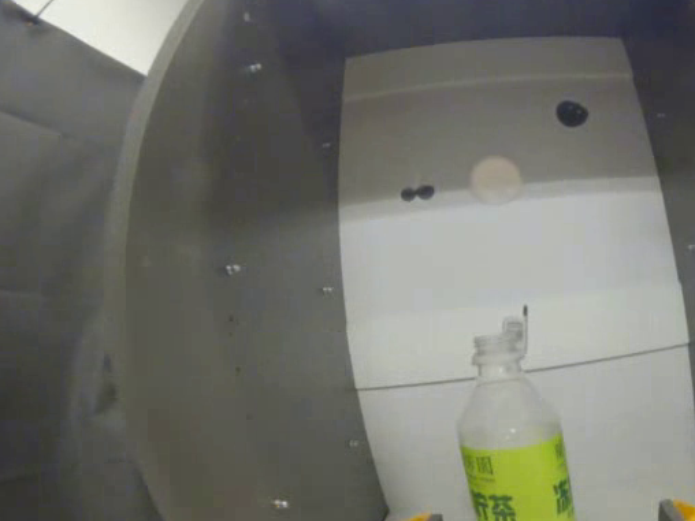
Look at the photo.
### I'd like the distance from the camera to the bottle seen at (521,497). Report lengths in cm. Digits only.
19.7

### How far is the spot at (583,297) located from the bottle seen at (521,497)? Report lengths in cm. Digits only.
28.9

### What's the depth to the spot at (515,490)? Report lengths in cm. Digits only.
19.9

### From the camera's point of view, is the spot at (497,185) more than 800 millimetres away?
no

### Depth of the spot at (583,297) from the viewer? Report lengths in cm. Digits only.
41.1

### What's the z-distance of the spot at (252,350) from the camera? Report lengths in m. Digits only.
0.291

